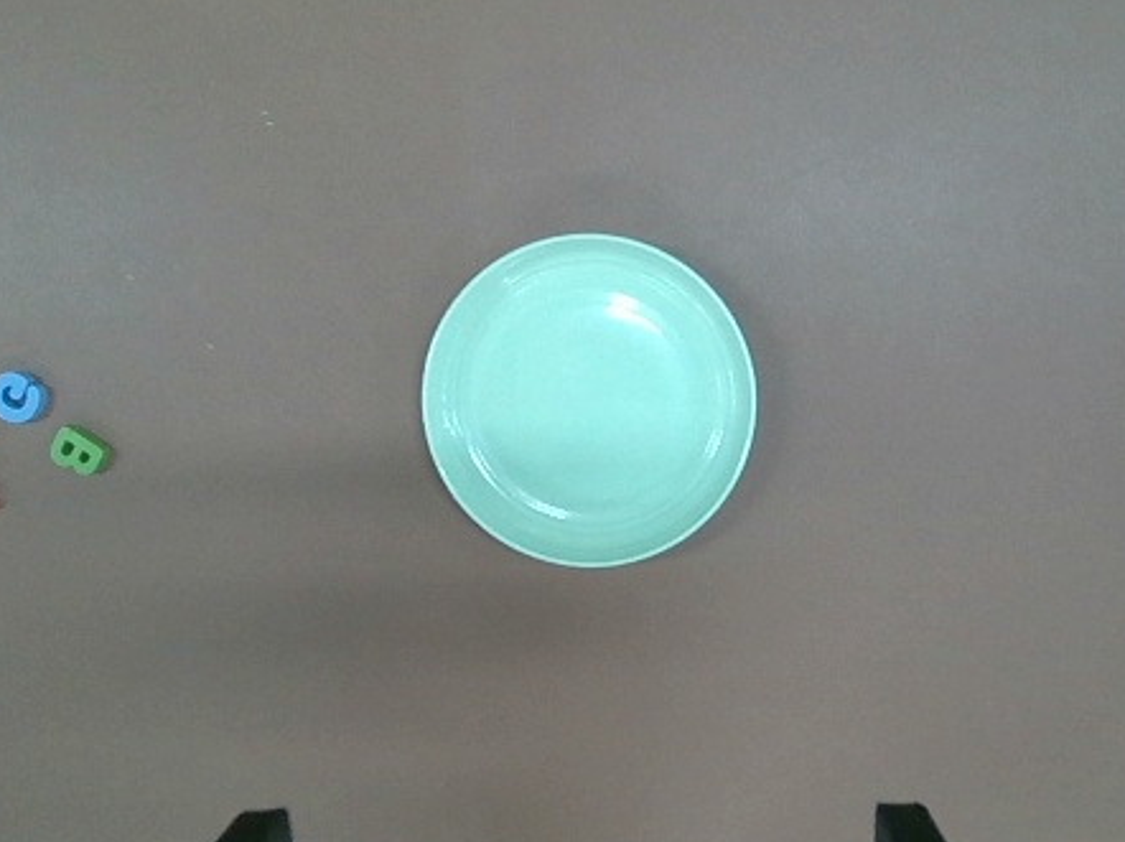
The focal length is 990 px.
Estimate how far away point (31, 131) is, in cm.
59.1
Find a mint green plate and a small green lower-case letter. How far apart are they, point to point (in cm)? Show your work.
Mint green plate: pixel (589, 382), depth ≈ 60.4 cm
Small green lower-case letter: pixel (75, 448), depth ≈ 61.6 cm
Offset in the image plane ≈ 32.8 cm
Depth offset = 61.6 - 60.4 = 1.2 cm
Total distance = √(offset in the image plane² + depth offset²) = √(32.8² + 1.2²) = 32.8 cm
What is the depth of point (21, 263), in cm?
60.4
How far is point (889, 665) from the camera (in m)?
0.628
